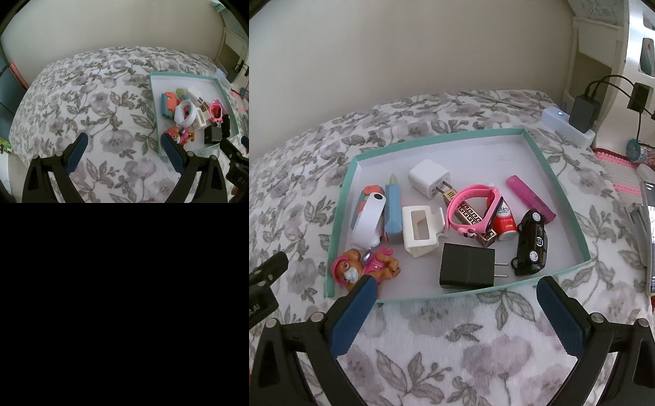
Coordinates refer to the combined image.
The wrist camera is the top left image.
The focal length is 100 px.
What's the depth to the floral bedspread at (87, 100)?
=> Roughly 11.1in.
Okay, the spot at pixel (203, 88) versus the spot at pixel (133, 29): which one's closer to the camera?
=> The spot at pixel (203, 88).
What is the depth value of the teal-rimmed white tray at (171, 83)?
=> Roughly 10.7in.
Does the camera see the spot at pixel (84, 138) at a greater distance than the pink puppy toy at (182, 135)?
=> No.
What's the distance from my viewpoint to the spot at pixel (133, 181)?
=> Roughly 6.0in.
